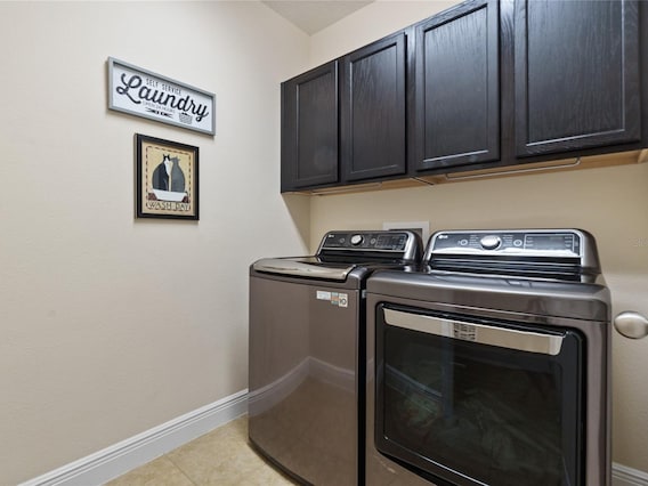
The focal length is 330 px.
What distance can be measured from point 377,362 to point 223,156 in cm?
141

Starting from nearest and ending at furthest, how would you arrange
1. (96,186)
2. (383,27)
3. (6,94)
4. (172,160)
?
1. (6,94)
2. (96,186)
3. (172,160)
4. (383,27)

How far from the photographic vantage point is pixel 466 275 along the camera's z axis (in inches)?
44.4

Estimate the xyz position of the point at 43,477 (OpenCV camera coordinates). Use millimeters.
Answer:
(-1109, 927, 1256)

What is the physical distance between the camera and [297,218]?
7.94ft

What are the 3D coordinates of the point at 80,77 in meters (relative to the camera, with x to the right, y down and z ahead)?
(-1.03, -0.70, 1.35)

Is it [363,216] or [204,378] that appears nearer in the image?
[204,378]

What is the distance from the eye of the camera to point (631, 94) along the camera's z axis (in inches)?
45.9

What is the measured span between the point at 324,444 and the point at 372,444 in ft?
0.72

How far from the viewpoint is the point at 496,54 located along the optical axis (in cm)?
141

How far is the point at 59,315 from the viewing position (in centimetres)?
131

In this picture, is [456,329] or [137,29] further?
[137,29]

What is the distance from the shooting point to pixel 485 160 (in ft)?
4.80

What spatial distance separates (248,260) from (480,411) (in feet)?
4.76

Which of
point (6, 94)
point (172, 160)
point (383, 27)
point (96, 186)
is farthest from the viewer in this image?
point (383, 27)

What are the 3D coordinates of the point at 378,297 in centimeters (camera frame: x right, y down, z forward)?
(19, 20, 122)

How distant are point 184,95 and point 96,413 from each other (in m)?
1.58

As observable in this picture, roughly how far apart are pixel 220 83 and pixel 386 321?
5.31 feet

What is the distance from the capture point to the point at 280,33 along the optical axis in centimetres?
227

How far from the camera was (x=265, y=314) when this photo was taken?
1.57 meters

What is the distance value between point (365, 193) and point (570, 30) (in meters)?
1.24

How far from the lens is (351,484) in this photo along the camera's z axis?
126 centimetres

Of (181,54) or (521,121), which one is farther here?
(181,54)
